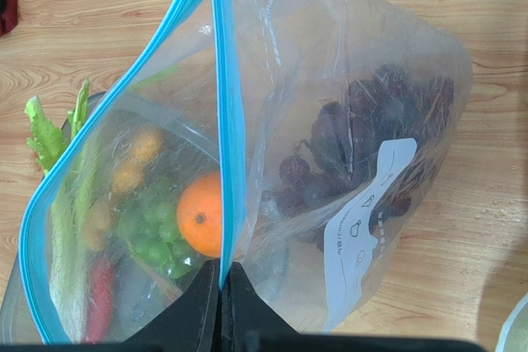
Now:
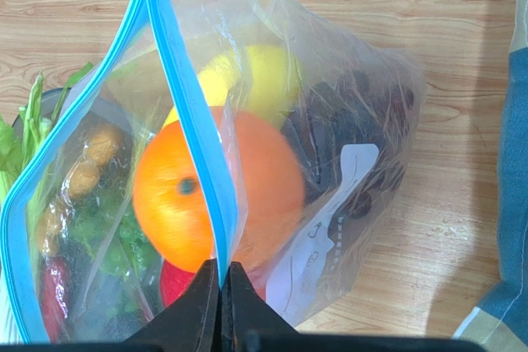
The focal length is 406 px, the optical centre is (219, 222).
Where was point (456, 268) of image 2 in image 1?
[508, 251]
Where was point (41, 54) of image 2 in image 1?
[86, 60]
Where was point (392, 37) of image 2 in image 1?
[431, 18]
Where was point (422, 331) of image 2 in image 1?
[473, 318]
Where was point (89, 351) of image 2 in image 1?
on the gripper
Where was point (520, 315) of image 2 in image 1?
out of view
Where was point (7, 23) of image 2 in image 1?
[56, 34]
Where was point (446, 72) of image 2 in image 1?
[491, 49]
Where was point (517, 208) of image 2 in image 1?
out of view
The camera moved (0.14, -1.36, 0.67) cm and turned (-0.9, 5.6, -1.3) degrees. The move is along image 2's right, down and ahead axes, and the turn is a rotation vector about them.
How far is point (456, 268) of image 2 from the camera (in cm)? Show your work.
Same point in image 1: (508, 251)
Lens distortion: small
With the camera's turn undone = (508, 251) rotated by (0.9, -5.6, 1.3) degrees = (451, 249)
Parallax in y = 249 - 268 = -19 px
Pixels from centre = 249 - 222 = 27 px
Depth = (focal length * move down - pixels from centre * move ahead) / parallax = (406 * (-1.36) - 27 * 0.67) / (-19) = (-552.16 - 18.09) / (-19) = -570.25 / (-19) = 30.0 cm
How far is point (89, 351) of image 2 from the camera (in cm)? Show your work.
Same point in image 1: it moves with the camera, so can't triangulate
Estimated depth: about 3.4 cm
